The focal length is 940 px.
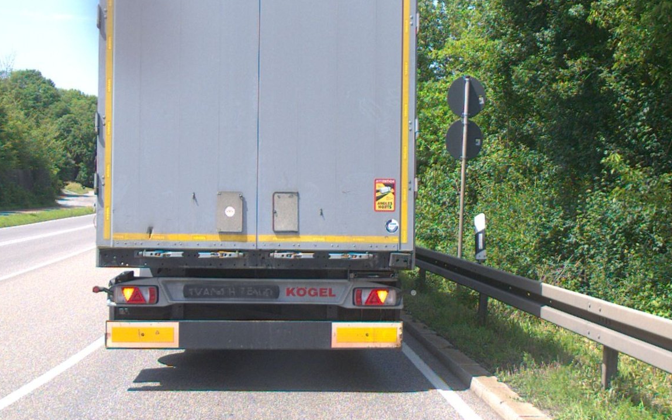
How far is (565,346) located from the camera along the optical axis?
9473mm

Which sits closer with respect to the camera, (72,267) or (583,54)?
(583,54)

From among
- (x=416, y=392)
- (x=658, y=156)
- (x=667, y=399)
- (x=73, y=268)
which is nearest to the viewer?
(x=667, y=399)

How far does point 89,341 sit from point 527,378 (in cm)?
475

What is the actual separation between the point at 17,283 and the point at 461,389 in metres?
10.9

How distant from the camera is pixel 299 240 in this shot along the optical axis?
7413 millimetres

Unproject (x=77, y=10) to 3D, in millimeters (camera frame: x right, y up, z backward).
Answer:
(-1978, 1451, -7146)

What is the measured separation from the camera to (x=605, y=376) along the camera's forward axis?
712 centimetres

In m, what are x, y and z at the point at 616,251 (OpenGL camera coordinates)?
(4.04, -0.56, -13.75)

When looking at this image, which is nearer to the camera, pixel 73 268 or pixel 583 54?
pixel 583 54

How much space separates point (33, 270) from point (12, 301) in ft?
19.3

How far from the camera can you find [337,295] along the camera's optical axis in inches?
306

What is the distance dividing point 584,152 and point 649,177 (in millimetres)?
1406

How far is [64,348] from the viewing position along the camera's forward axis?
9.38 metres

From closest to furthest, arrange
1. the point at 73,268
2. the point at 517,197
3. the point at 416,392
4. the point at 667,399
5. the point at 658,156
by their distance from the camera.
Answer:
1. the point at 667,399
2. the point at 416,392
3. the point at 658,156
4. the point at 517,197
5. the point at 73,268

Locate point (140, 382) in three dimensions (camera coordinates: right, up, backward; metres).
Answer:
(-1.60, -1.35, -7.68)

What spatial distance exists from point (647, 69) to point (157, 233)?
9465 millimetres

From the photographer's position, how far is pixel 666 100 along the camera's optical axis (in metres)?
13.3

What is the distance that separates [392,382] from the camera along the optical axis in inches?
313

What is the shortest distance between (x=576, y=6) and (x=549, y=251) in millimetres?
4040

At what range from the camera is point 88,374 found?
813 cm

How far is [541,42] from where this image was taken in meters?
14.5

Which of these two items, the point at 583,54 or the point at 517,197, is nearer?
the point at 583,54
